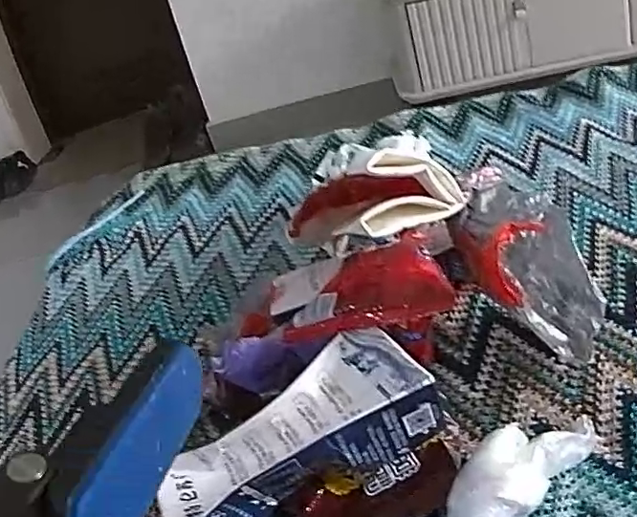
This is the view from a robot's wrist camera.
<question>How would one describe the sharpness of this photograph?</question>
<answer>The photograph is somewhat soft, with fine details and small print appearing blurred.</answer>
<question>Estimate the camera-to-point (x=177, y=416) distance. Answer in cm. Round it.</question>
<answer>11</answer>
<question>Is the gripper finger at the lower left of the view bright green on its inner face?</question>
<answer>No, it is blue.</answer>
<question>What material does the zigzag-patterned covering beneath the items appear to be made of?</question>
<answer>The covering appears to be made of knitted or crocheted yarn.</answer>
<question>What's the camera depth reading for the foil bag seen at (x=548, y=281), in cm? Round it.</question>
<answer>28</answer>
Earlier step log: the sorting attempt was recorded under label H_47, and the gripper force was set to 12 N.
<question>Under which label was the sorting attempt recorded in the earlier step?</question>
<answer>The sorting attempt was recorded under label H_47.</answer>
